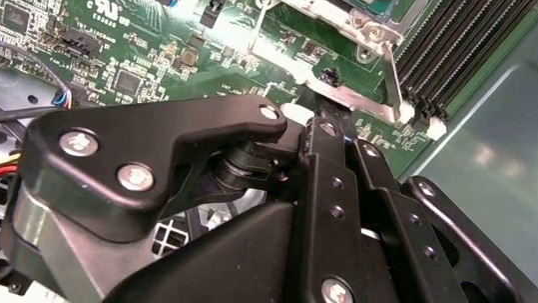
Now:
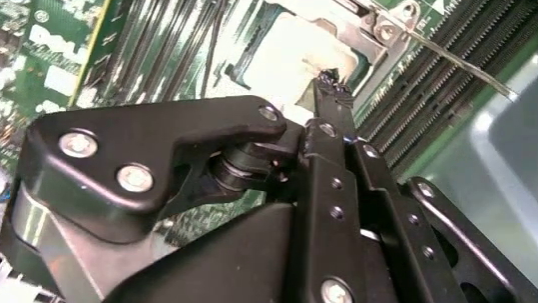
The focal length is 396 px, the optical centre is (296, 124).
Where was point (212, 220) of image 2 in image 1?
hidden
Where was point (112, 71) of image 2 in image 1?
out of view
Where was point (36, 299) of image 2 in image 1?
hidden
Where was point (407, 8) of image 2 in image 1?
out of view
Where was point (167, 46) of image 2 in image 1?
out of view
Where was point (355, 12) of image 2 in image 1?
out of view
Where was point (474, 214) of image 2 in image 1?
out of view
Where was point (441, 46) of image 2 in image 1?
out of view
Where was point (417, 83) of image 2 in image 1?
out of view
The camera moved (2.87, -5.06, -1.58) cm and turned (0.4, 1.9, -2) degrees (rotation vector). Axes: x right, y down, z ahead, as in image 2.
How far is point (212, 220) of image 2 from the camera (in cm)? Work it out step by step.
Same point in image 1: hidden, so can't triangulate
Estimated depth: about 23.9 cm
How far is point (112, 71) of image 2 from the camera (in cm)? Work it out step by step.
Same point in image 1: out of view, so can't triangulate
Estimated depth: about 18.3 cm
